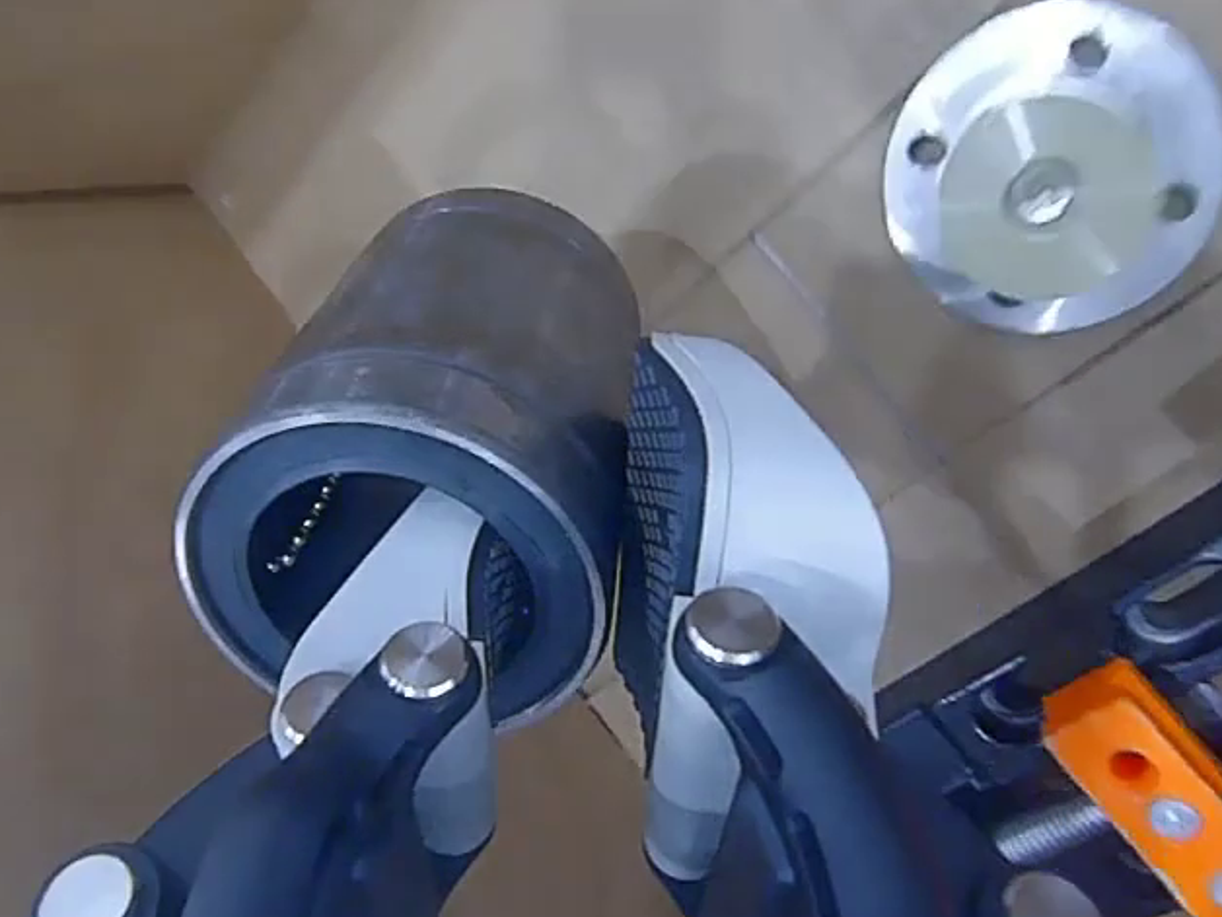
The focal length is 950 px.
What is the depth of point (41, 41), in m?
0.180
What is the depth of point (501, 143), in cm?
21.9
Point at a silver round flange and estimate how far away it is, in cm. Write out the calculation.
Position in the image: (1063, 150)
Edges: (926, 285), (1192, 48)
Span in the image = √((1192 - 926)² + (285 - 48)²) = 356 px
True span ≈ 6.1 cm
Distance from the camera = focal length × true span / span in the image = 950 × 6.1 / 356 = 16.3 cm
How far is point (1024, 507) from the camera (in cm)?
18.8
